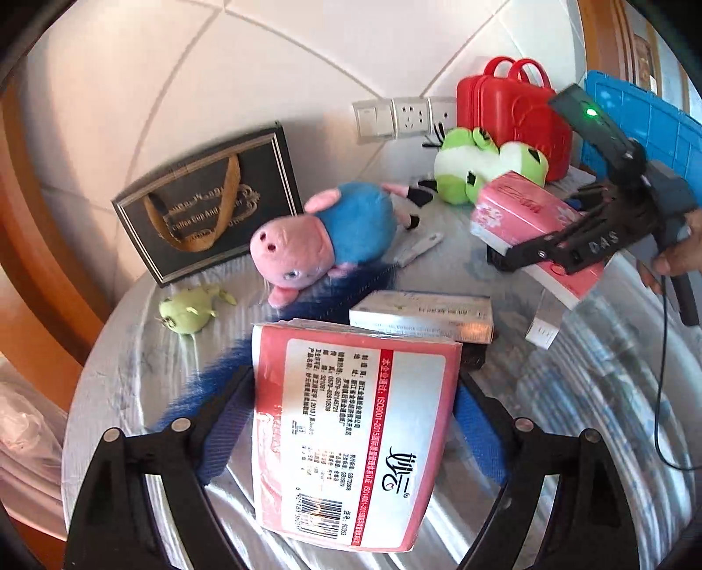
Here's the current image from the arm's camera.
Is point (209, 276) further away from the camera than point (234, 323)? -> Yes.
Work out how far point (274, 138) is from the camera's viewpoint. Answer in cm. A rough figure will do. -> 30
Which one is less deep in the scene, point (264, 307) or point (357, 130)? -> point (264, 307)
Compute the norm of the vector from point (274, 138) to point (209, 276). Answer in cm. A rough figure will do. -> 23
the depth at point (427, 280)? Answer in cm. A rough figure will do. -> 30
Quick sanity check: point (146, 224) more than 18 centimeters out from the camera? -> Yes.
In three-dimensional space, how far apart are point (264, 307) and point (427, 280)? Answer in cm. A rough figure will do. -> 19
